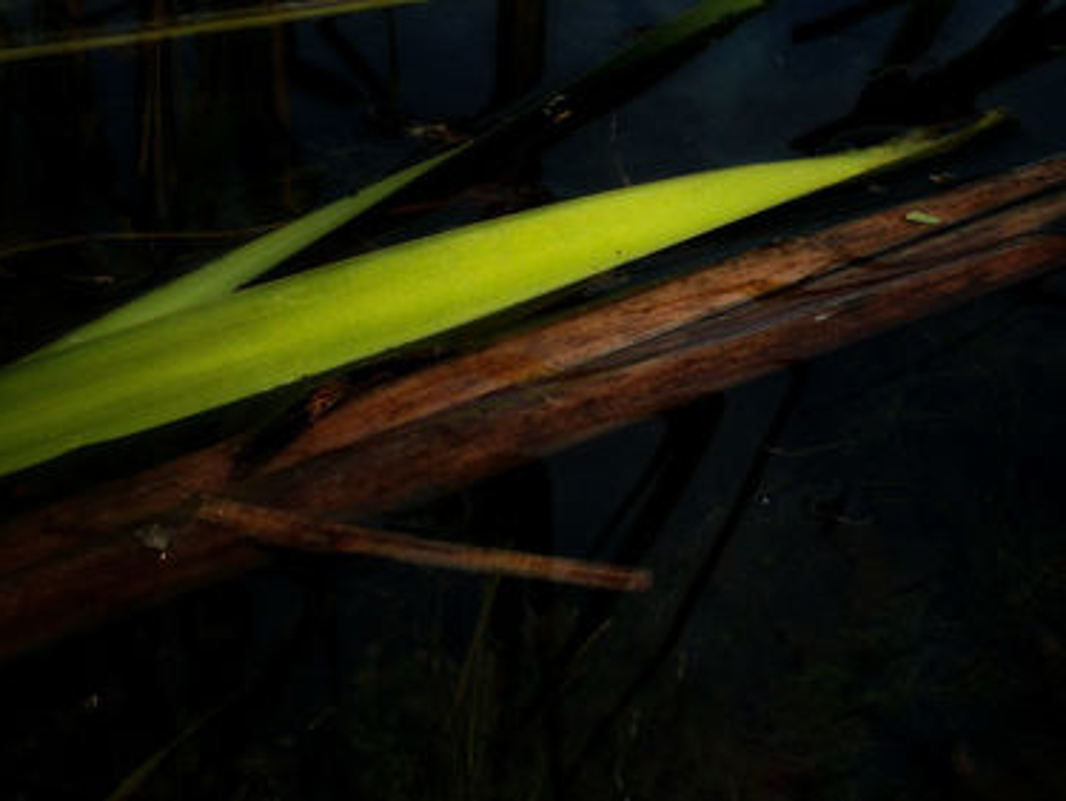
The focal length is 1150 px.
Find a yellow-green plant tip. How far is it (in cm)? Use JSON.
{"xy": [246, 260], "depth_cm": 33.2}
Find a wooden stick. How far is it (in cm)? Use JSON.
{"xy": [414, 545], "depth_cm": 32.0}
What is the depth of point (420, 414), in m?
0.322
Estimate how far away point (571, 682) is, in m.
0.333
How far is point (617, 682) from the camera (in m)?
0.333
